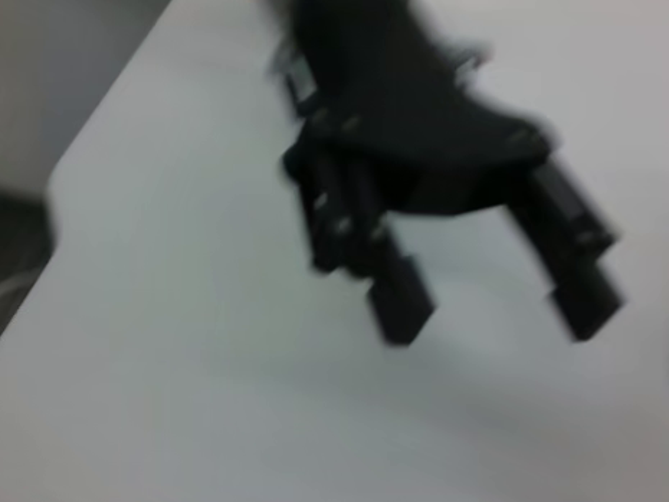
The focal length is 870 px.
The spot at column 610, row 381 is how far from the camera? Answer: Depth: 38.9 cm.
Figure out whether the spot at column 610, row 171 or the spot at column 361, row 353 is nearer the camera. Answer: The closer one is the spot at column 361, row 353.
Which is farther out, the spot at column 632, row 417 or the spot at column 479, row 22? Answer: I think the spot at column 479, row 22.
Let me check the distance from the spot at column 361, row 353 to the spot at column 479, row 22. Answer: Roughly 32.7 cm.
Tell me how much more distant the spot at column 619, row 130 is than the spot at column 13, row 330. Answer: 18.3 cm behind.
How far is the spot at column 619, row 130 from the spot at column 632, row 417? Answer: Around 22.5 cm.
